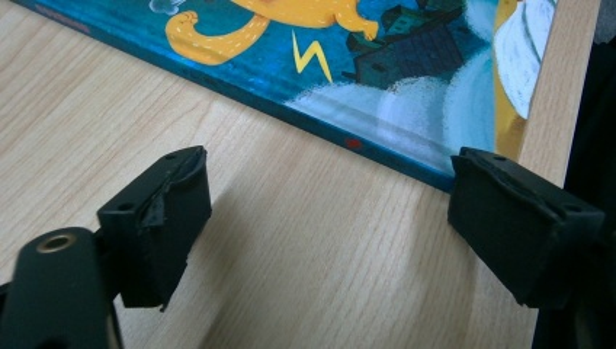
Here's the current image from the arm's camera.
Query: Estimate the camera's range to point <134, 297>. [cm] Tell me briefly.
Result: 6.6 cm or so.
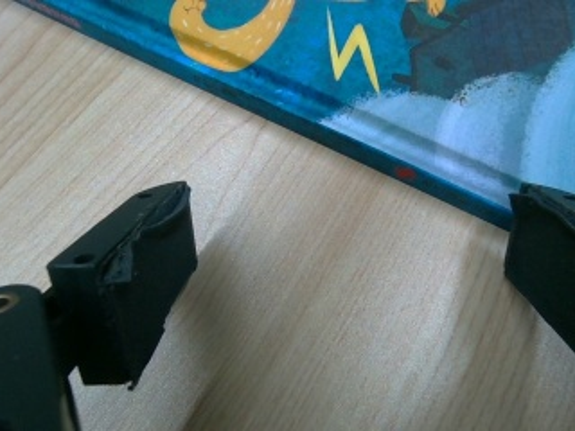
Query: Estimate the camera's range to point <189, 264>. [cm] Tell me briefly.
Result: 9.1 cm or so.
